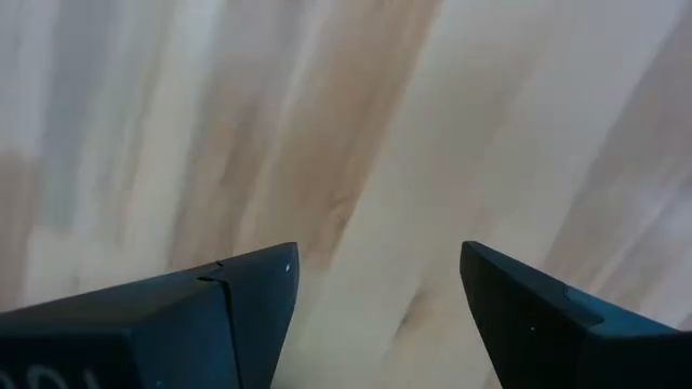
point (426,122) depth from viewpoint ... 14.6 cm
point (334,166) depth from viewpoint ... 15.1 cm
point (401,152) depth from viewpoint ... 15.0 cm
